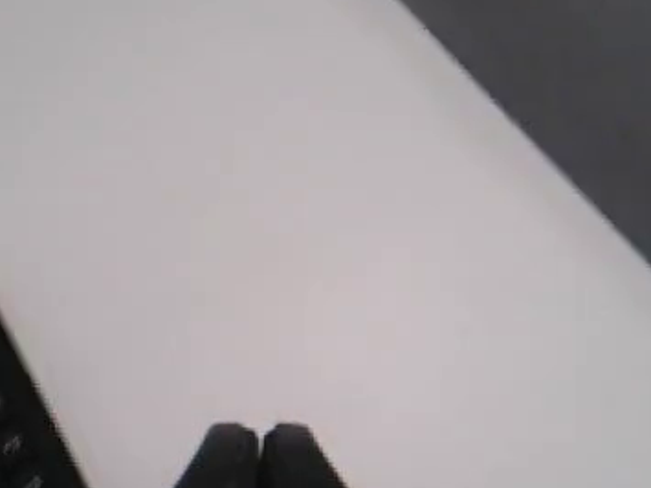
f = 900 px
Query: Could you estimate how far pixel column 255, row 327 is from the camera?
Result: Looks like 43.9 centimetres.
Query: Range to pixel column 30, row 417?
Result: I'd say 37.2 centimetres.
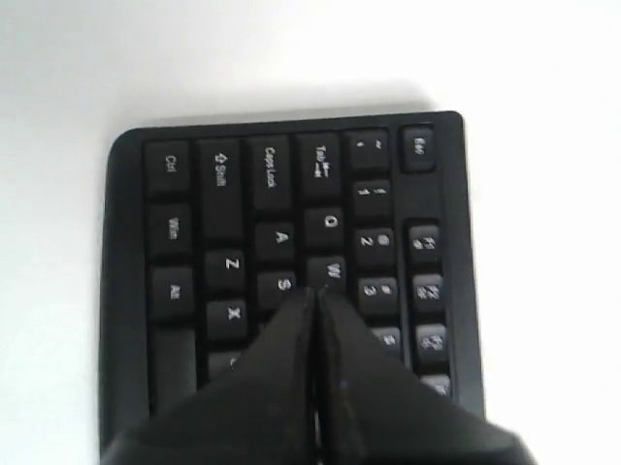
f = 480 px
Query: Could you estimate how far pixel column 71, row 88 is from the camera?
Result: Looks like 19.9 centimetres.
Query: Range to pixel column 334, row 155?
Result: I'd say 18.4 centimetres.
